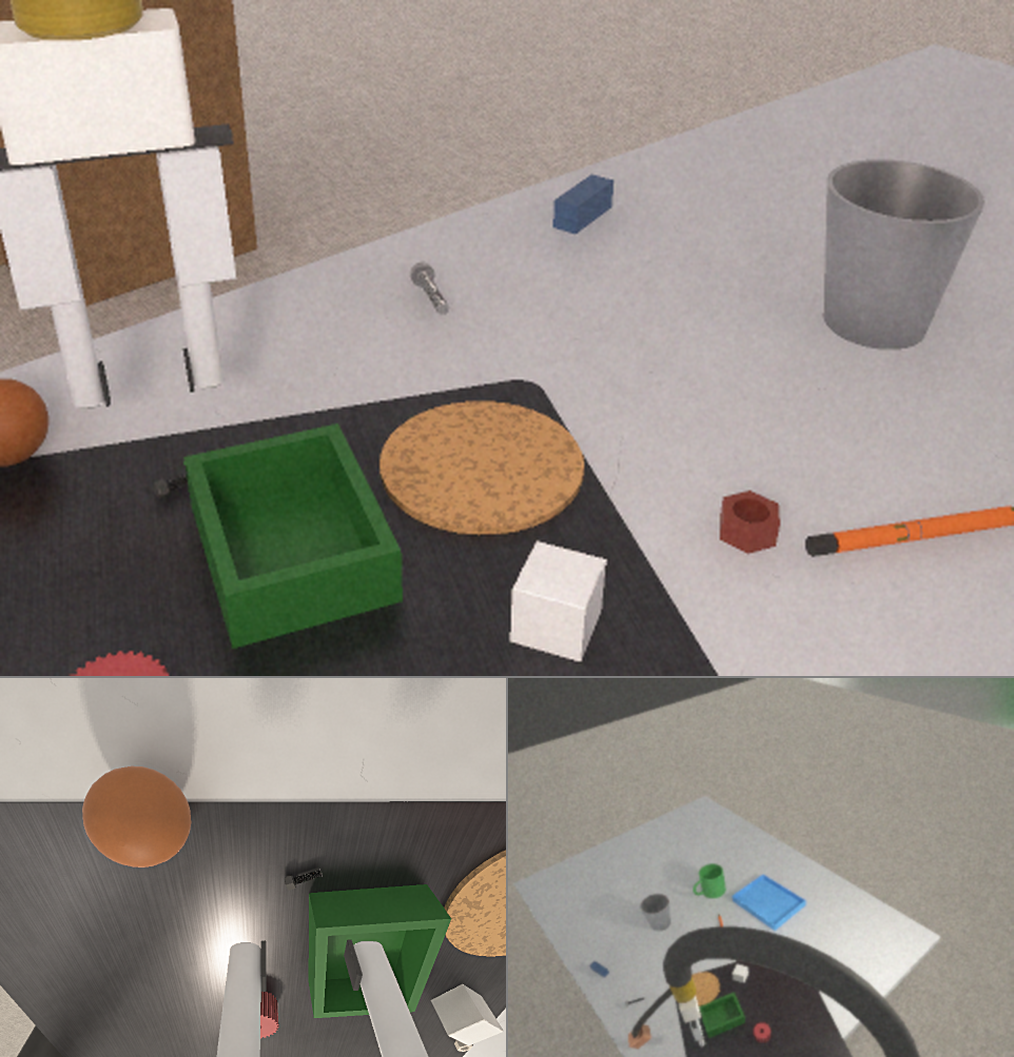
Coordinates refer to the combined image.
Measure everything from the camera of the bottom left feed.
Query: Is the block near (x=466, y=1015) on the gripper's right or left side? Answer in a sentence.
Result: With respect to the fingers, the block near (x=466, y=1015) is located on the right.
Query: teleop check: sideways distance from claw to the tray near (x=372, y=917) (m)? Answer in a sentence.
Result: Measured sideways from the fingers, the position of the tray near (x=372, y=917) is 0.042 m to the right.
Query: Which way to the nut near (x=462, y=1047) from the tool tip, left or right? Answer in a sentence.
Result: The side of the gripper that the nut near (x=462, y=1047) is on is the right.
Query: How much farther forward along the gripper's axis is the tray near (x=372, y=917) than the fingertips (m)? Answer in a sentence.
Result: The fingertips would draw even with the tray near (x=372, y=917) after a forward move of 0.032 m.
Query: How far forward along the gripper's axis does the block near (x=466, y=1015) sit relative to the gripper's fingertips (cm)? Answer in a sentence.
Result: Moving straight along its axis, the tool tip reaches the level of the block near (x=466, y=1015) after 3.9 cm.
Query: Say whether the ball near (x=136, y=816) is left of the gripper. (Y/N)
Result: Y
